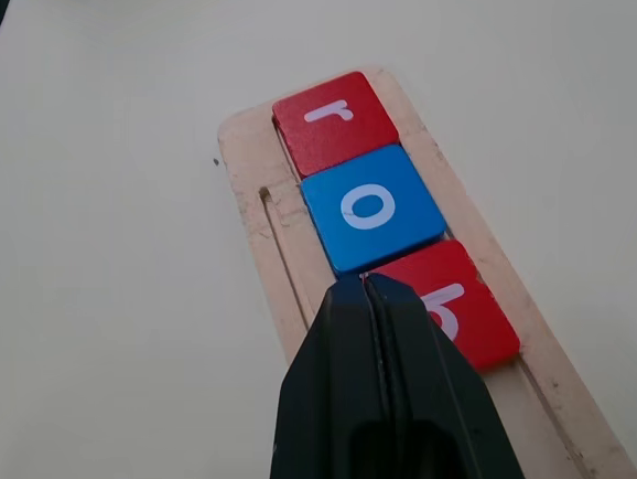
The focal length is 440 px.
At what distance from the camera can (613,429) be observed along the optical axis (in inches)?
3.93

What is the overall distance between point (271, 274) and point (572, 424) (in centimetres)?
8.2

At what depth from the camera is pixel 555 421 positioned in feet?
0.32

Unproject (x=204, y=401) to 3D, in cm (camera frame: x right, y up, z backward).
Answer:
(-3.4, -4.9, -12.9)

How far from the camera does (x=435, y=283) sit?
10.7 cm

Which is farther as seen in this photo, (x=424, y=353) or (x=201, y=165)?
(x=201, y=165)

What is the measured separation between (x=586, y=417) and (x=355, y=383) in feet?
0.22

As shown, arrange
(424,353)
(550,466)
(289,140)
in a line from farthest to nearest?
(289,140) > (550,466) > (424,353)

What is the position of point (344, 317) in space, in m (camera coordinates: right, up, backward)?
(0.004, -0.013, -0.072)

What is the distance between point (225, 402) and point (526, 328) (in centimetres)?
8.6

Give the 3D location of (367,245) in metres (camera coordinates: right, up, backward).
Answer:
(0.013, -0.002, -0.116)

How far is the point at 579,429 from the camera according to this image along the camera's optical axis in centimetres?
9.5

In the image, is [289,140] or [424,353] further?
[289,140]

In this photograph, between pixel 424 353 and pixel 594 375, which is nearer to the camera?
pixel 424 353

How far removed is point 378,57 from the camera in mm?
173

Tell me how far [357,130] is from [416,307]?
74mm

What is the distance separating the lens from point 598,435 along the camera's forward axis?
9.5 centimetres

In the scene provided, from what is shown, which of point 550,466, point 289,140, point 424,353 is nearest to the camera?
point 424,353

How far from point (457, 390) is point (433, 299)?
0.04 meters

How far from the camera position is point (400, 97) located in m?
0.15

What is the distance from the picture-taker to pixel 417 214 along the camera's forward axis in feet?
0.39

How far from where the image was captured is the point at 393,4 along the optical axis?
18.3cm

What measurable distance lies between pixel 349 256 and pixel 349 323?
46 mm
